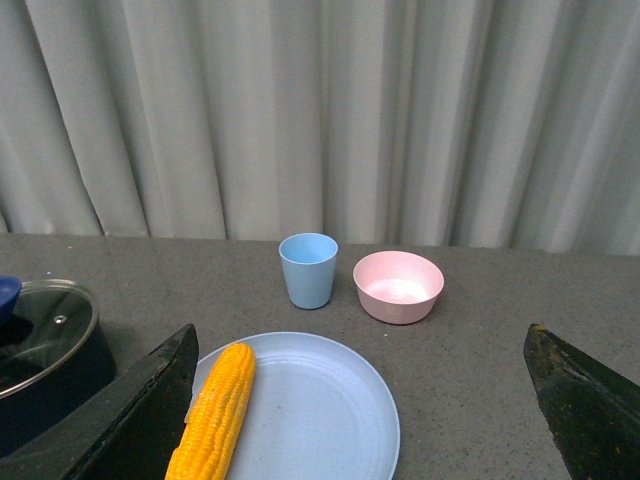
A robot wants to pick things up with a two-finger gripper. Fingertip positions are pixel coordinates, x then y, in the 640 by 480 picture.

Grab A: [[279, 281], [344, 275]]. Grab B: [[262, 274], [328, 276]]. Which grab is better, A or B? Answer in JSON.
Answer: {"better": "A", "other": "finger_hits_object"}

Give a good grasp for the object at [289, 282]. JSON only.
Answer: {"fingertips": [[275, 278], [343, 278]]}

